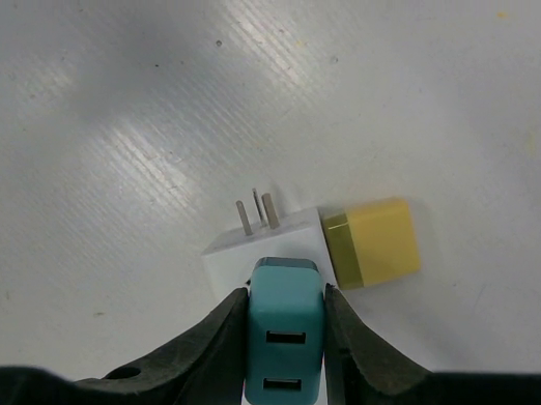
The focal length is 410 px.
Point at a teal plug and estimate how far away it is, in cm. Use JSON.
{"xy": [286, 302], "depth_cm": 12.4}
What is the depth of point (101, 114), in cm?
22.7
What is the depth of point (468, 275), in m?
0.24
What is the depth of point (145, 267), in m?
0.25
